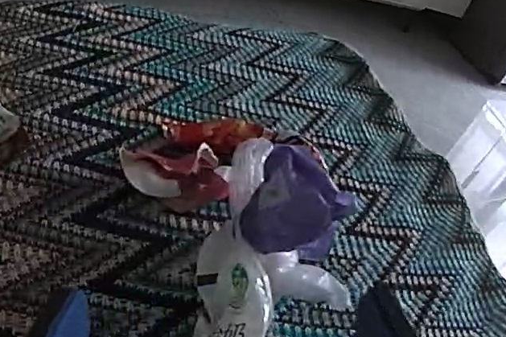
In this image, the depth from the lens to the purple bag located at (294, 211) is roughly 215 millimetres.
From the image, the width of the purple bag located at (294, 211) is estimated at 40 millimetres.
